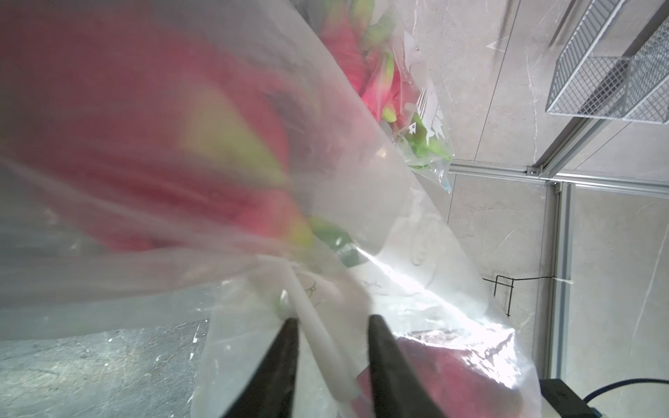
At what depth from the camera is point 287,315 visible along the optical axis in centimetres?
10.9

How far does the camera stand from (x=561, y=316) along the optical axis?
0.607 m

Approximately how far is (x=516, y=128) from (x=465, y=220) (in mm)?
306

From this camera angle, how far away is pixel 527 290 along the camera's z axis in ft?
2.194

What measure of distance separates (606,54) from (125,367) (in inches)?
27.19

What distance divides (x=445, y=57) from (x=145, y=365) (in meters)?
0.599

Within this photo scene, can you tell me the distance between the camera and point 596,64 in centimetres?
36.2

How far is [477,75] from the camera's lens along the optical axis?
483mm

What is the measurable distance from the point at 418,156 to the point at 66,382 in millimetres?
349

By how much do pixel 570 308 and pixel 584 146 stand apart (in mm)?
394

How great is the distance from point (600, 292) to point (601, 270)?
0.179 ft

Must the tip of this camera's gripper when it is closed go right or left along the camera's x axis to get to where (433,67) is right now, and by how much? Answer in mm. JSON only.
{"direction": "right", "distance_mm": 211}

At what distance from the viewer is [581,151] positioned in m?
0.593

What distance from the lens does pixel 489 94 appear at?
518mm

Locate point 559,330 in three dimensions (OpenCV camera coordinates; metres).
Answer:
(0.580, 0.314, 0.601)

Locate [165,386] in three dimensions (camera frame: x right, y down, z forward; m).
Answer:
(-0.132, 0.138, 0.184)

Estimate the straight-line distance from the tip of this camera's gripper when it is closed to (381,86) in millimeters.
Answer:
173

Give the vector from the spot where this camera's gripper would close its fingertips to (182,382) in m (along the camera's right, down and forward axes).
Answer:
(-0.127, 0.093, 0.101)

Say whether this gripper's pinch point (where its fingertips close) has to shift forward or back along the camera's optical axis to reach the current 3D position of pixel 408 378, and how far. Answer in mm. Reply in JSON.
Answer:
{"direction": "back", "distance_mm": 31}

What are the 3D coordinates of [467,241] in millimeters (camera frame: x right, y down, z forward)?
(438, 128, 767)

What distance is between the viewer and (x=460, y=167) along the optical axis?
810 millimetres

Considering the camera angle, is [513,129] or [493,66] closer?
[493,66]

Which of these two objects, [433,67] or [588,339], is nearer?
[433,67]

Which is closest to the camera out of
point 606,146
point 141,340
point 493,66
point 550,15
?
point 141,340

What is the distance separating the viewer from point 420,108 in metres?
0.242

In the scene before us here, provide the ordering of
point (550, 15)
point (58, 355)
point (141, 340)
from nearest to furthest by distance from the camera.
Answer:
point (58, 355) → point (141, 340) → point (550, 15)

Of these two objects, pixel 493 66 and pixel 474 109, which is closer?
pixel 493 66
